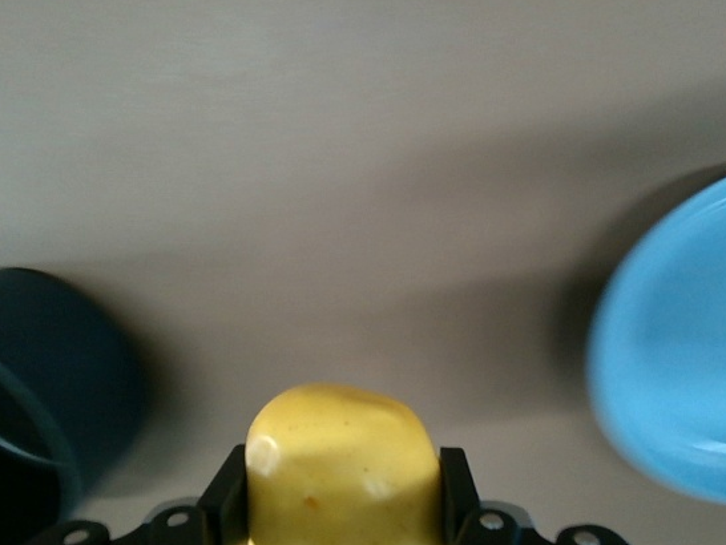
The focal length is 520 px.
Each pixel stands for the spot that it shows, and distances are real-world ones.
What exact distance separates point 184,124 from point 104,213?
75mm

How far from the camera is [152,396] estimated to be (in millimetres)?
346

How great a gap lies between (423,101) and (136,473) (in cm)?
32.1

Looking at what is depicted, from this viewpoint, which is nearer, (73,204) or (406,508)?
(406,508)

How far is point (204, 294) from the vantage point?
0.314 meters

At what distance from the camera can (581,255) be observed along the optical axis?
0.881 feet

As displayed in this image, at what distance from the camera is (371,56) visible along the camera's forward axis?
0.256 metres

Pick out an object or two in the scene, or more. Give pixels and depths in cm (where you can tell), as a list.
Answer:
- flat blue plate (716,335): 26.3 cm
- potato (343,488): 12.9 cm
- pot (23,416)

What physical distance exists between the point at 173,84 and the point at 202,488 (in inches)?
10.57

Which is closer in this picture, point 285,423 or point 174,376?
point 285,423

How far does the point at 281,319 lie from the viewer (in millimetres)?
312

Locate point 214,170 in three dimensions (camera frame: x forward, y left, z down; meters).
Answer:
(0.288, 0.081, -0.056)

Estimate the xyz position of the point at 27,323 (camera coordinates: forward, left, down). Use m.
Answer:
(0.283, 0.181, 0.028)

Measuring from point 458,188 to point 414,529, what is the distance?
18.1 cm

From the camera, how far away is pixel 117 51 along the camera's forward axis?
0.275m

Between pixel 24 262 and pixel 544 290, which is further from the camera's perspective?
pixel 24 262

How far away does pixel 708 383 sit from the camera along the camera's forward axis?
0.271 m

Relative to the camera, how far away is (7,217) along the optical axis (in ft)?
1.044
